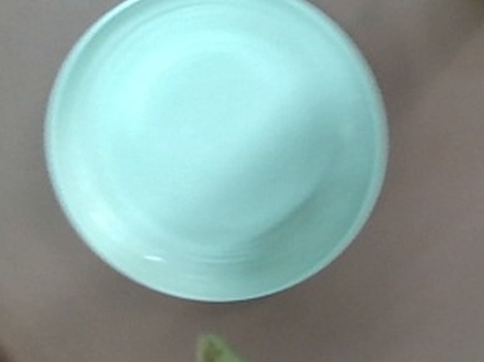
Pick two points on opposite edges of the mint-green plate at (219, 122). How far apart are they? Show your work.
Real span: about 20.2 cm
Edges: (46, 140), (386, 140)
Apparent span = 386 - 46 = 340 px
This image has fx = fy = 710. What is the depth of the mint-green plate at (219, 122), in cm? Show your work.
Distance = focal length * real span / apparent span = 710 * 20.2 / 340 = 42.2 cm
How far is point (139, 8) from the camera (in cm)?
39.3
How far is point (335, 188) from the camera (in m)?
0.452
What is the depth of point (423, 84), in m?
0.444
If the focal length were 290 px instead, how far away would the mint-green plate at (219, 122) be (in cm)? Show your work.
Distance = focal length * real span / apparent span = 290 * 20.2 / 340 = 17.2 cm
